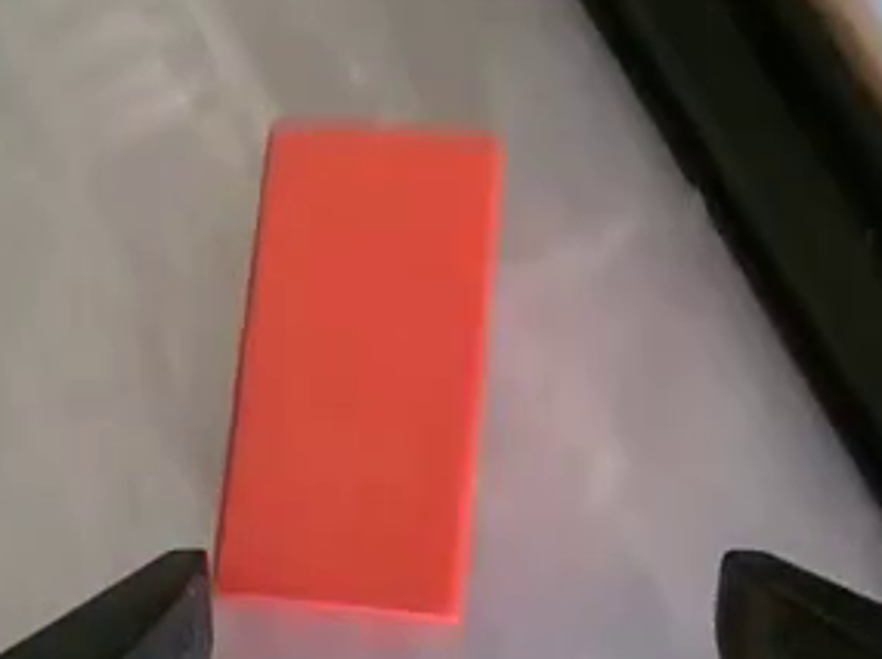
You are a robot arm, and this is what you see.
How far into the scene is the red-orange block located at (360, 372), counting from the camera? roughly 11.6 centimetres
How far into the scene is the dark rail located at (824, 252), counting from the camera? roughly 12.3 centimetres
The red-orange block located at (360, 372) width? roughly 2.8 centimetres
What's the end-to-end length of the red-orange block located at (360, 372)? roughly 5.7 centimetres
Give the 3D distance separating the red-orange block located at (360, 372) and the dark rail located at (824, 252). roughly 5.9 centimetres
